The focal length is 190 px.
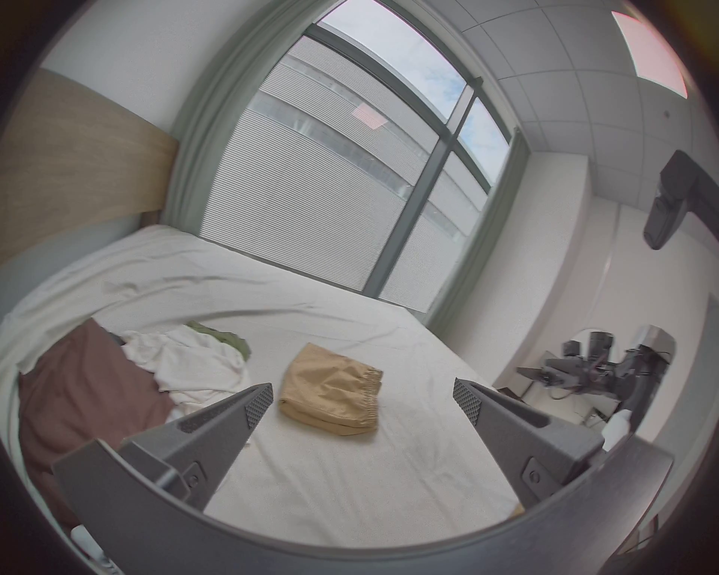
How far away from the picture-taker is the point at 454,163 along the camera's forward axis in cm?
146.7

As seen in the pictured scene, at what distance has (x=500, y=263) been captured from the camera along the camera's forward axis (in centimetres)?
179.0

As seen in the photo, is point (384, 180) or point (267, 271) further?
point (384, 180)

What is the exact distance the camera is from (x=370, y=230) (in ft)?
4.971

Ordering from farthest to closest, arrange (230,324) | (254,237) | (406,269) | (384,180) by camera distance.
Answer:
1. (406,269)
2. (384,180)
3. (254,237)
4. (230,324)

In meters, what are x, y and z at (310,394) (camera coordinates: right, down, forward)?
(-0.108, 0.240, 0.399)

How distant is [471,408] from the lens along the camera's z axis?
0.229ft

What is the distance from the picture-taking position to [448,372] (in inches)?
34.94

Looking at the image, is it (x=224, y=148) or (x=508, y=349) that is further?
(x=508, y=349)

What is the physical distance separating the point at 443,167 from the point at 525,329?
5.487 ft

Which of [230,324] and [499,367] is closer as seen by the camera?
[230,324]

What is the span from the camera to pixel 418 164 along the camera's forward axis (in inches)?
56.31

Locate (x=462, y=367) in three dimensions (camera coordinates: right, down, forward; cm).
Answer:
(63.4, 48.3, 104.1)

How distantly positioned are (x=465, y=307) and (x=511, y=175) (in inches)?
63.49

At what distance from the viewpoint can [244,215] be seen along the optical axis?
1.072 meters

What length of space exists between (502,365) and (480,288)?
83.7 centimetres

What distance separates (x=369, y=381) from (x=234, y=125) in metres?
1.351

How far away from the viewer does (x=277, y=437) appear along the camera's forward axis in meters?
0.291

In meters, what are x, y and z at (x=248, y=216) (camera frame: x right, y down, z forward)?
(-0.696, -0.455, 1.085)

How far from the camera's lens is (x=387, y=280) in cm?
162.6

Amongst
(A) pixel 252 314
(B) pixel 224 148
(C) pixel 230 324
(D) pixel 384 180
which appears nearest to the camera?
(C) pixel 230 324

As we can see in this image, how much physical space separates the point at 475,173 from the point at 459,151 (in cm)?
30.1

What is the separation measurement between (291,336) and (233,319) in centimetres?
19.0
